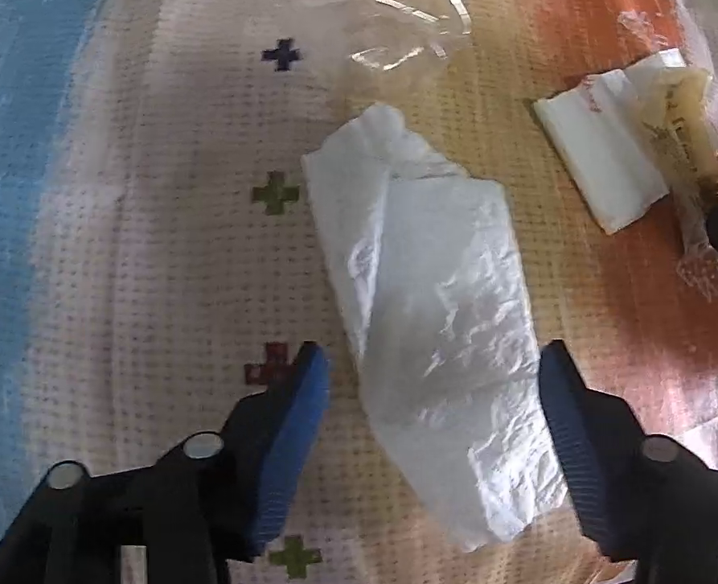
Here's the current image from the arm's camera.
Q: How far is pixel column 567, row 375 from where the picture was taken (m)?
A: Roughly 0.098m from the viewpoint.
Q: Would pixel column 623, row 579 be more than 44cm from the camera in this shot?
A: No
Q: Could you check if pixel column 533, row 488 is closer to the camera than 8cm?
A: No
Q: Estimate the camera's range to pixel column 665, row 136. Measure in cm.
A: It's about 17.2cm away.
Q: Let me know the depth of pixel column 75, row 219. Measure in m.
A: 0.150m.
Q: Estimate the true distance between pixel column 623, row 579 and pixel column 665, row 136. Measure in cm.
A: Roughly 20.5cm in a straight line.
